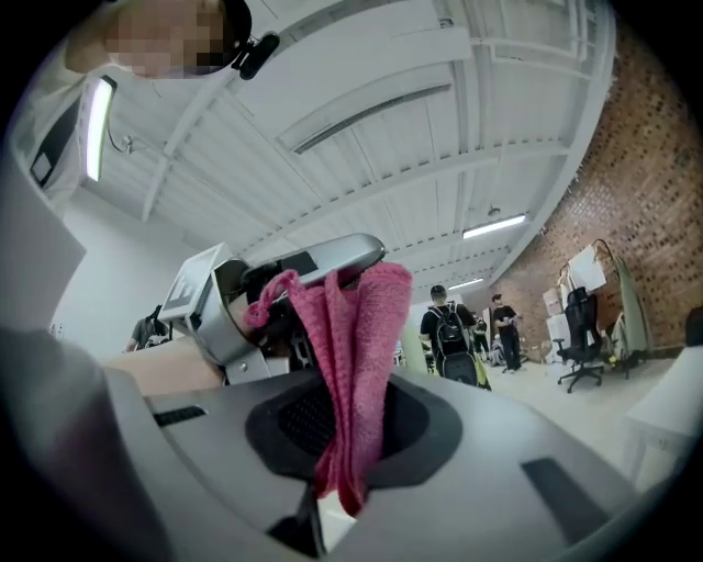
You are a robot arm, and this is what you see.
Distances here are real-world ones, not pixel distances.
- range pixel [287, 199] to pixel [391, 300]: 2.36 metres
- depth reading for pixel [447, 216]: 2.55 metres
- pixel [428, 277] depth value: 5.02 metres
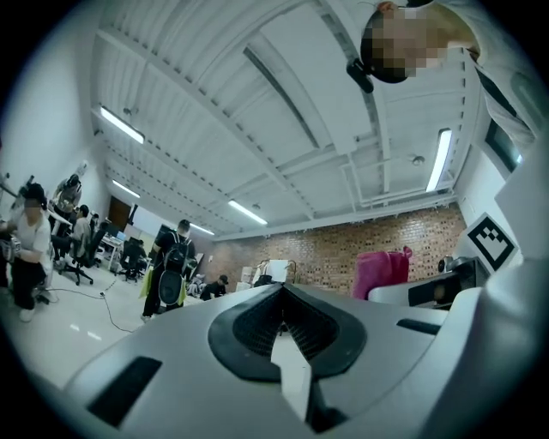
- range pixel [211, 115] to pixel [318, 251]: 3.24 metres
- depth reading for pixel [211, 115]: 1.34 metres
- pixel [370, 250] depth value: 2.27 metres
